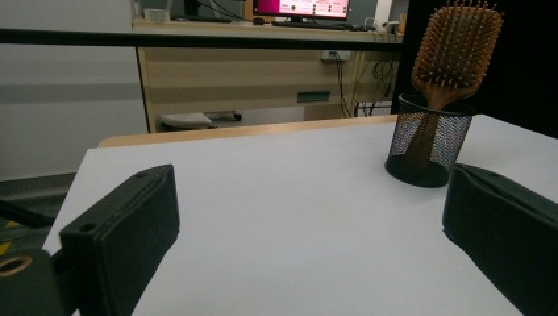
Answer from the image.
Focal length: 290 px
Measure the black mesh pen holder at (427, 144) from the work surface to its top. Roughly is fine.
4 inches
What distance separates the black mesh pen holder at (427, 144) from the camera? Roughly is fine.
13 inches
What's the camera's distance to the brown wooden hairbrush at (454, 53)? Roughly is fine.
14 inches
